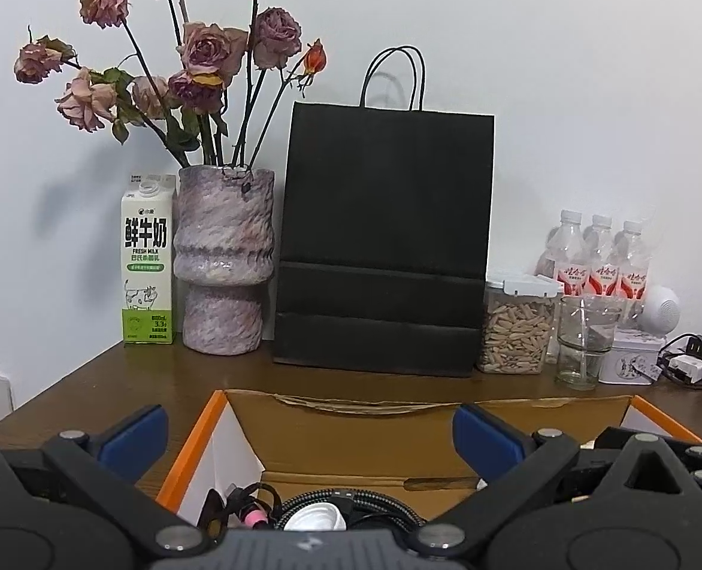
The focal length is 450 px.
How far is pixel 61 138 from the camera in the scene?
0.633 meters

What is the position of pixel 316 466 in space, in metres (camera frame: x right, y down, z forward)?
(-0.024, 0.133, 0.308)

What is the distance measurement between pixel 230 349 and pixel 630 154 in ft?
2.325

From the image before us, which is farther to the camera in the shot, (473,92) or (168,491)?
(473,92)

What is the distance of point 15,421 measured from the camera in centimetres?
31.6

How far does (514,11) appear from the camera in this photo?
1.945 ft

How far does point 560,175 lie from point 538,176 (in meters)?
0.039

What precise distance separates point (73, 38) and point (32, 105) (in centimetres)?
14.5

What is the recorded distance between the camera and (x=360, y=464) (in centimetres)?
31.1

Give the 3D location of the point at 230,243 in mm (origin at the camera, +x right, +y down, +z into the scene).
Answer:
(-148, -52, 535)

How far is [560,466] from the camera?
82 mm

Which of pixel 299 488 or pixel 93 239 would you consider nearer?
pixel 299 488

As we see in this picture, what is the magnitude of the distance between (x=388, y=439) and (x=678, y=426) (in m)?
0.227

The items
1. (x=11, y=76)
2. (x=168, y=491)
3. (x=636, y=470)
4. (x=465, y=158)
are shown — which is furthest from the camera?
(x=11, y=76)

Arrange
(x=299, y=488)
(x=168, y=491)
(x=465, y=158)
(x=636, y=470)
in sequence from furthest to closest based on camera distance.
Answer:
(x=465, y=158)
(x=299, y=488)
(x=168, y=491)
(x=636, y=470)

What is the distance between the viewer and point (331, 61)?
24.21 inches

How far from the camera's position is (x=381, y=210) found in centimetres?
54.5

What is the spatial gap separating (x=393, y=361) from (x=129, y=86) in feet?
1.694

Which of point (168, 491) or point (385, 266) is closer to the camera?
point (168, 491)

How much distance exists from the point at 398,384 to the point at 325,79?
1.458 ft

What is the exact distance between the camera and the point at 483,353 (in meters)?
0.578

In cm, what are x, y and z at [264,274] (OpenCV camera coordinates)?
(-11.1, -1.4, 56.9)

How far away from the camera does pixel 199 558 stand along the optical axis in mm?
51
